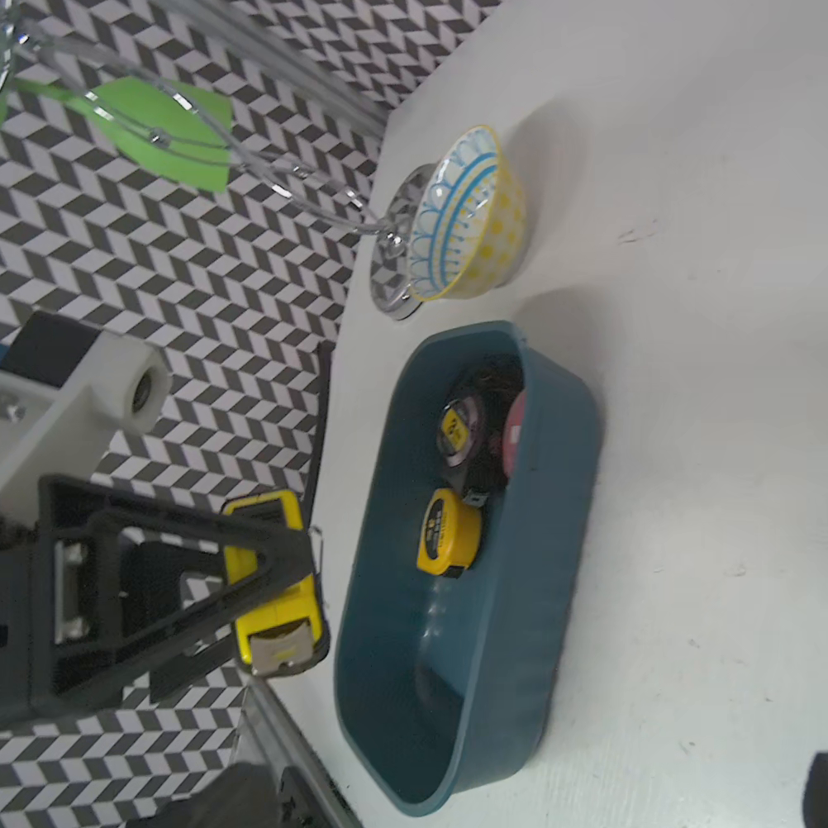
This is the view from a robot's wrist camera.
Should the TCP slide left or right to align with the storage box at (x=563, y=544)? right
The yellow tape measure at (x=448, y=535), left of the hand or right of it? left
Should the TCP slide left or right to align with the black tape measure at (x=456, y=432)? left
